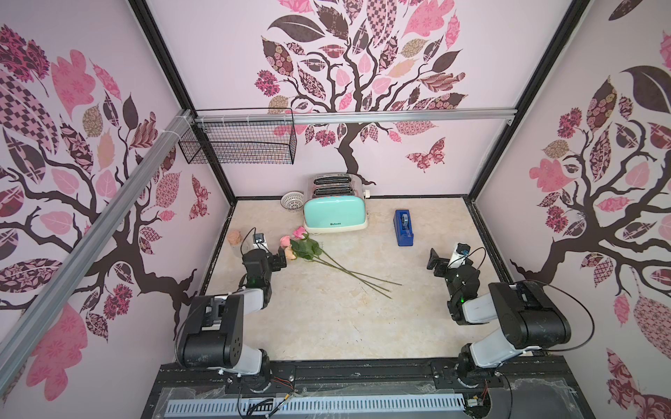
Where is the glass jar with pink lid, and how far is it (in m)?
(234, 235), 0.952 m
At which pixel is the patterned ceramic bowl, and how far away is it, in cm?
(291, 200), 119.3 cm
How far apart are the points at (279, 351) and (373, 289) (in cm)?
37.7
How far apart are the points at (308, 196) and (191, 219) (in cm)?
44.4
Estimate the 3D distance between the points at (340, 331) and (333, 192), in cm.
51.5
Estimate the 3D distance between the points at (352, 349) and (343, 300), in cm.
16.3
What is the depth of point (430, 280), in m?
0.967
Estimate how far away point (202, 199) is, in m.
1.026
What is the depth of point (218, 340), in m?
0.449
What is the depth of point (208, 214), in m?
1.072
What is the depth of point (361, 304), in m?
0.901
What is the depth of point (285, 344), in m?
0.822
